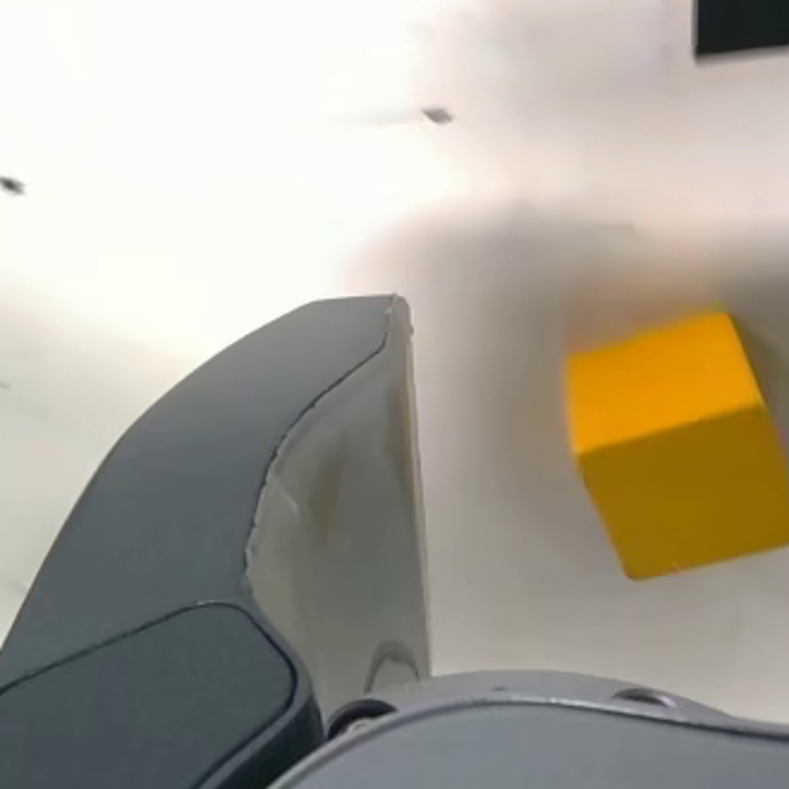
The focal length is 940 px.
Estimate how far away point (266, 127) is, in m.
0.203
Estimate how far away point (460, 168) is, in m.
0.204
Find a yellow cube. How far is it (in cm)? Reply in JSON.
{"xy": [673, 436], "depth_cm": 19.1}
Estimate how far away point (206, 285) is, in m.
0.227
